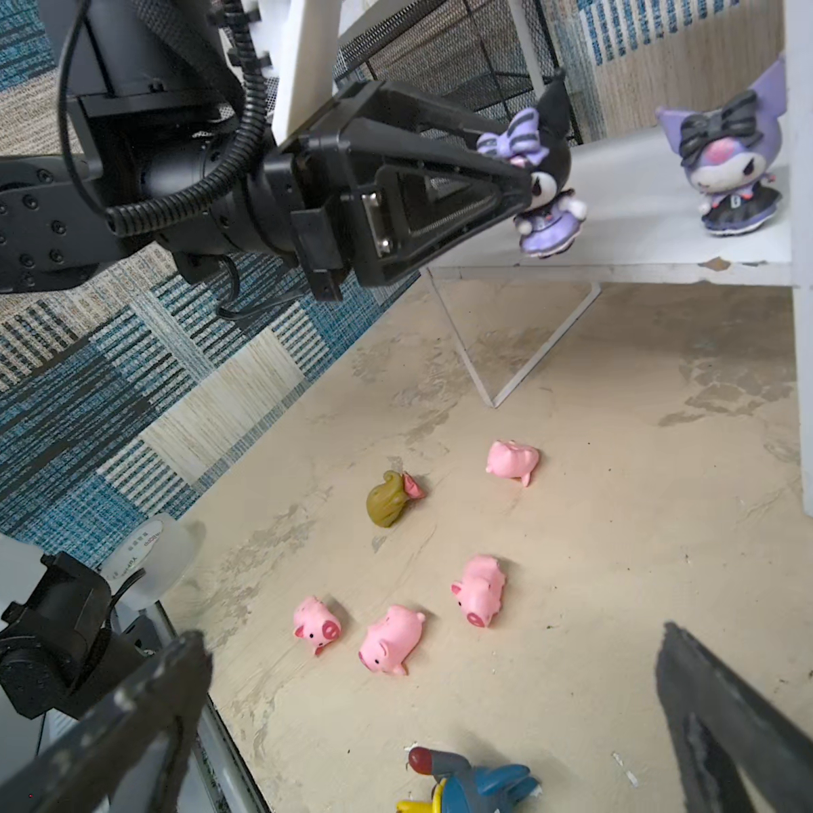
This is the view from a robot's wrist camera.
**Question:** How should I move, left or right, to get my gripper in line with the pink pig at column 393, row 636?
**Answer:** Left, that's it.

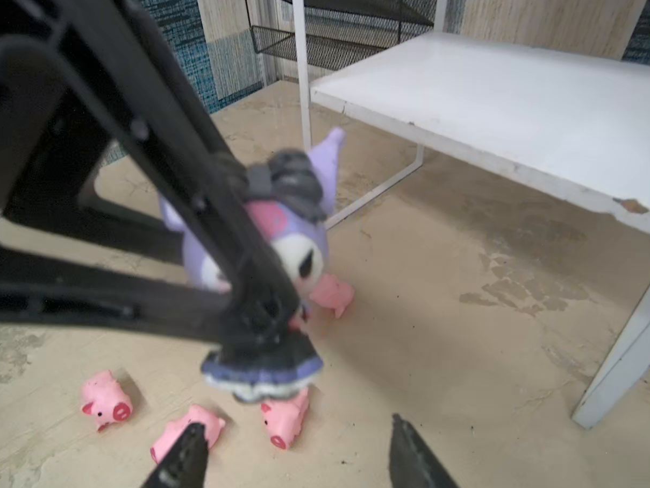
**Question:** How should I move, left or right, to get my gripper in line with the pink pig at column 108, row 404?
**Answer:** Left, that's it.

